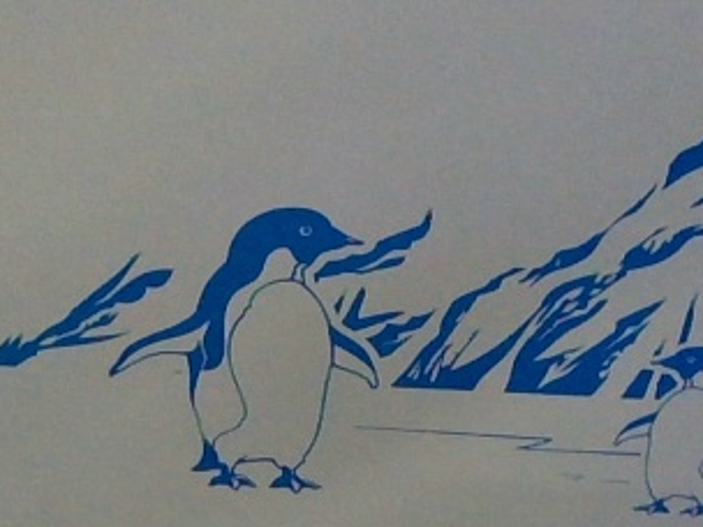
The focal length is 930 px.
1. In this picture, how far from the camera is the surface at (276, 68)? Report lengths in metres. No need to be exact.
0.32 metres
2. Let me check the distance from the surface at (403, 303) to the surface at (139, 308). Report lengths in metres. No need to be exact.
0.10 metres
3. Estimate depth: the surface at (139, 308). Report lengths in metres. No need to be exact.
0.35 metres
4. camera to the surface at (519, 320) distance pls
Report lengths in metres. No need to be exact.
0.35 metres
5. Does the gap between the lens and the surface at (609, 116) exceed 0.2 metres? True or false?
true
6. Quick one: depth of the surface at (403, 303)? Report lengths in metres. No need to be exact.
0.35 metres
